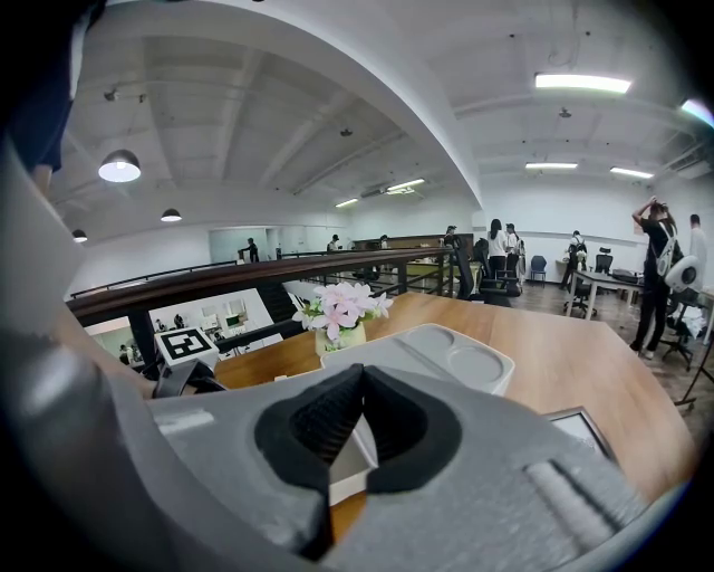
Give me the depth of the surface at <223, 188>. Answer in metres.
~3.91 meters
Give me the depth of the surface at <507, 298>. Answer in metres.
~1.53 meters
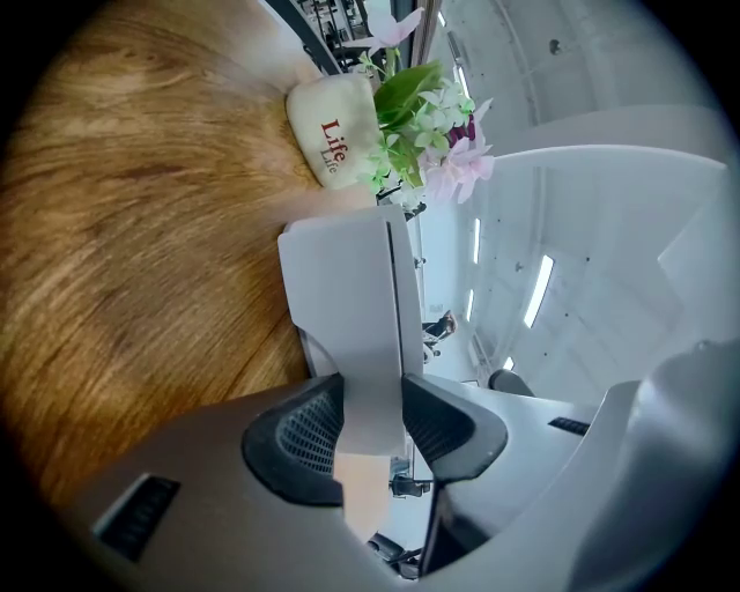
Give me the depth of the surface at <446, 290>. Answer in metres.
~5.56 meters
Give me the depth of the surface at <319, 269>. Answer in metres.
~0.09 meters
